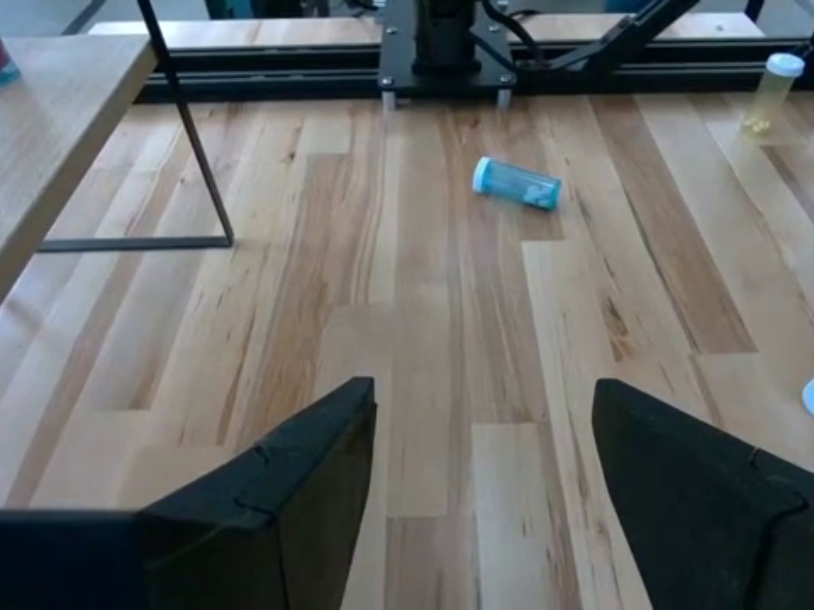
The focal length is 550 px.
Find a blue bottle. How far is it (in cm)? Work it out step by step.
Pixel: (502, 180)
Edge pixels: (476, 173), (558, 194)
Size in pixels = √((558 − 476)² + (194 − 173)²) = 85 px
True size ≈ 6.3 cm
Depth = focal length × true size / size in pixels = 550 × 6.3 / 85 = 40.8 cm
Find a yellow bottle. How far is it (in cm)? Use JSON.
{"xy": [786, 66], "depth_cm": 43.4}
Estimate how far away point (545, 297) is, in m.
0.358
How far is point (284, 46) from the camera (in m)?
0.544
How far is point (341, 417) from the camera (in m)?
0.084
